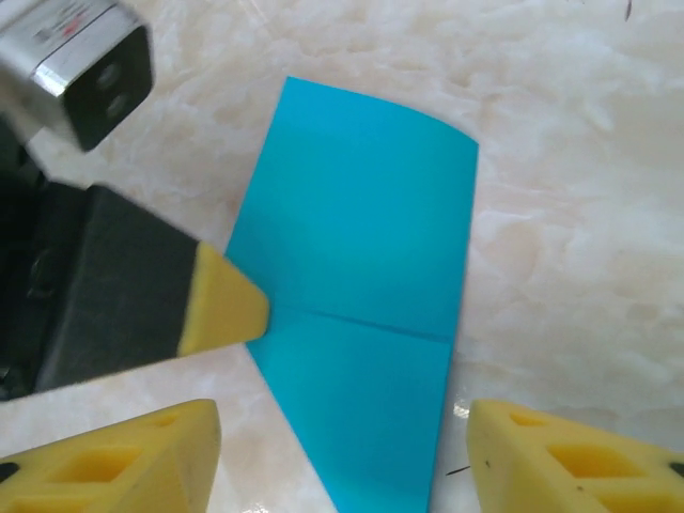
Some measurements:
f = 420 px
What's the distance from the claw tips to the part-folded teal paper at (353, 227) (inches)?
4.6 in

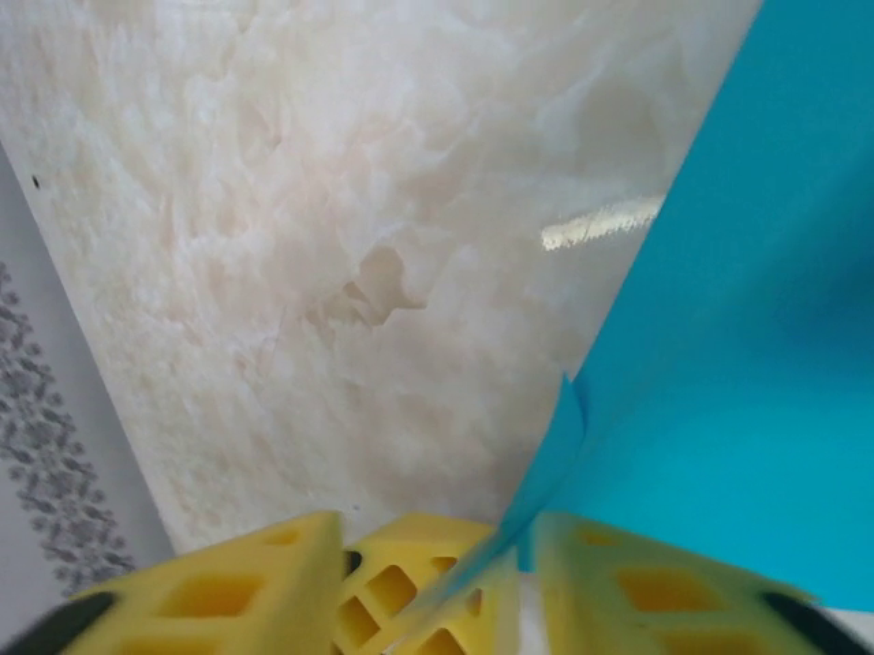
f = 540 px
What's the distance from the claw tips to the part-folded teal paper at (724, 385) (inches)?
3.0 in

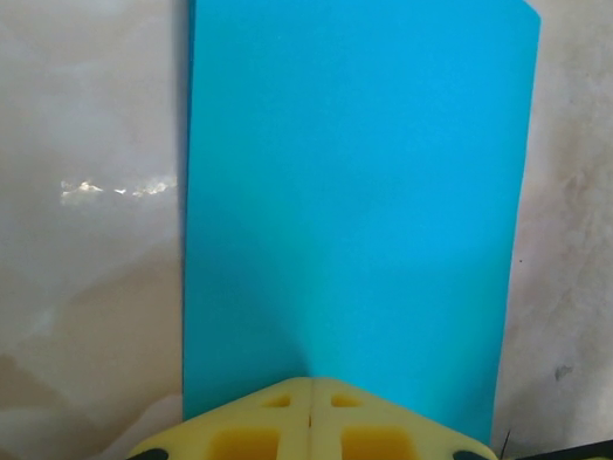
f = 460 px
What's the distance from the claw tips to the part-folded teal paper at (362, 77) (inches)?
2.6 in

